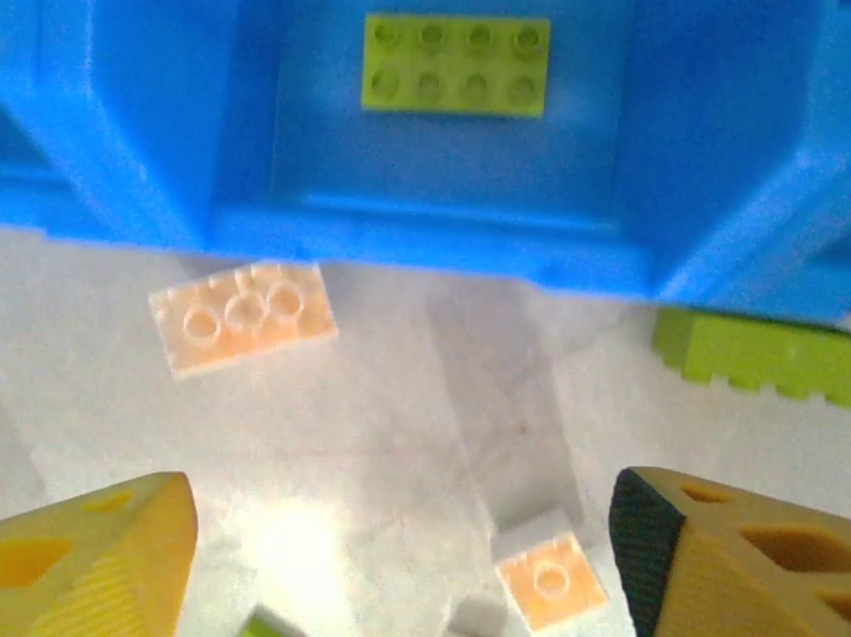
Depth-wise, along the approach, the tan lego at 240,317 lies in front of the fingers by 11.6 centimetres.
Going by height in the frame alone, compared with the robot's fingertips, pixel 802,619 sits lower.
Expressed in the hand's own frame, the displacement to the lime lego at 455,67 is 1.9 centimetres right, 5.1 centimetres up and 14.6 centimetres forward.
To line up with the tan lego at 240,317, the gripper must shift left.
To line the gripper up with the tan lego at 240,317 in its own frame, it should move 5.8 centimetres left and 3.2 centimetres down.
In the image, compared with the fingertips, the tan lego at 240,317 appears higher.
